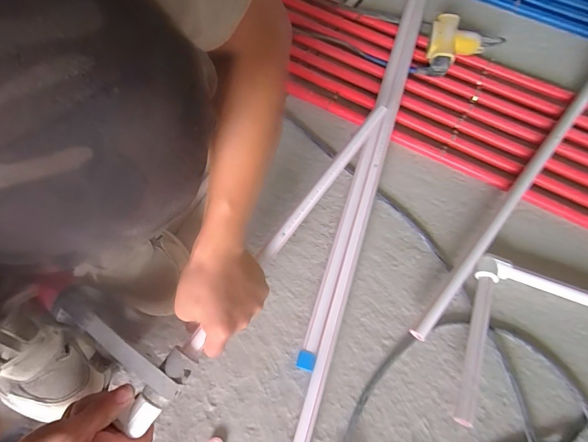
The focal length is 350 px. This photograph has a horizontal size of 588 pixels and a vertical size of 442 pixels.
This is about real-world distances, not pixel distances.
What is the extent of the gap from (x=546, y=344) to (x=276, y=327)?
1.246 ft

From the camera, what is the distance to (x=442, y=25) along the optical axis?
67.0 centimetres

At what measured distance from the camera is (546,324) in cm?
50.4

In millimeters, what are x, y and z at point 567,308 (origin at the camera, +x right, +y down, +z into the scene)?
(398, 128, 513)

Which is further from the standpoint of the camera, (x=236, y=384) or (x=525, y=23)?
(x=525, y=23)

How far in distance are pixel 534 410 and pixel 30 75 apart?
1.979 ft

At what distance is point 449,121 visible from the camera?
25.13 inches

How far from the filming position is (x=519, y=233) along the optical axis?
0.565 meters

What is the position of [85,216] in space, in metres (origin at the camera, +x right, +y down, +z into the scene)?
(-0.082, -0.002, 0.137)

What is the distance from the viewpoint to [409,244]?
55.1 cm

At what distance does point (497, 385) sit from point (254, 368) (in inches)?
12.74

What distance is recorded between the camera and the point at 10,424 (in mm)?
433

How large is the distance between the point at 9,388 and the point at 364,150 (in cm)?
54.6

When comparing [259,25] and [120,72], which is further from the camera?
[259,25]

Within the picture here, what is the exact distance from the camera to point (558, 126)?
2.009 feet

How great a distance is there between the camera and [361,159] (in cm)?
54.1

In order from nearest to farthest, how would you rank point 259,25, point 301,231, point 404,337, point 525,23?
1. point 259,25
2. point 404,337
3. point 301,231
4. point 525,23

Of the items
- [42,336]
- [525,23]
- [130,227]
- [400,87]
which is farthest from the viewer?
[525,23]

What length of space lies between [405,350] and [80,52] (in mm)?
489

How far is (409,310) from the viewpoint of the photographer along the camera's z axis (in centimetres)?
50.6

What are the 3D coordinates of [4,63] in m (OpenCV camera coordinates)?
(-0.077, -0.042, 0.094)

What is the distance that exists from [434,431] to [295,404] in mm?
177
